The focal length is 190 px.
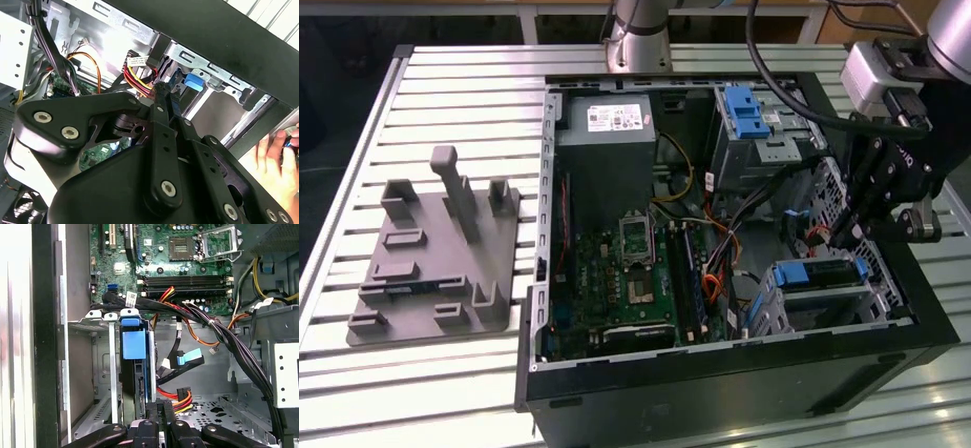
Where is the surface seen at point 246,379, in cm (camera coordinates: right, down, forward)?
(14.4, 6.1, 27.2)

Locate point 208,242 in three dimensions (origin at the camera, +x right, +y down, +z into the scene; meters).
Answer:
(0.104, -0.164, 0.318)

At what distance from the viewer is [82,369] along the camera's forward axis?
0.264 metres

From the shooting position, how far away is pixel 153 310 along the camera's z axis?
0.820ft

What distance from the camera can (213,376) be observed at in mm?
331

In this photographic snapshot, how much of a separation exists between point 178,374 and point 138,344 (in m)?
0.071

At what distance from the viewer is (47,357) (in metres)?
0.157

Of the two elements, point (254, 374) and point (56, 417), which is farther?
point (254, 374)

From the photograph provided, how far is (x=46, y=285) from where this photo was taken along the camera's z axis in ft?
0.520

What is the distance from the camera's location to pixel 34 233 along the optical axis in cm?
15.9

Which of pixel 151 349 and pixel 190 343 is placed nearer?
pixel 151 349

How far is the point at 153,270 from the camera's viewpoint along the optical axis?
31.8 centimetres

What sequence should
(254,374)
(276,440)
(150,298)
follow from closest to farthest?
1. (276,440)
2. (254,374)
3. (150,298)

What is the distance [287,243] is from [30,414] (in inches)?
19.65

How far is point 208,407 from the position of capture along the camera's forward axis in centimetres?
29.4

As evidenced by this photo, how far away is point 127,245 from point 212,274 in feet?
0.508

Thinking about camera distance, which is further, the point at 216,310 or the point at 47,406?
the point at 216,310

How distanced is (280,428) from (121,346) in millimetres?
181

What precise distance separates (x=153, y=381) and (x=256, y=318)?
170 millimetres

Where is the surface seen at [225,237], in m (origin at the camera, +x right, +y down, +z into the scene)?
(0.132, -0.173, 0.317)

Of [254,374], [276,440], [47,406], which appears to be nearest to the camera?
[47,406]

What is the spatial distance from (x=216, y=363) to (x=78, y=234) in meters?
0.305

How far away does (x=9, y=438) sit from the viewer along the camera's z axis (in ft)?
1.068
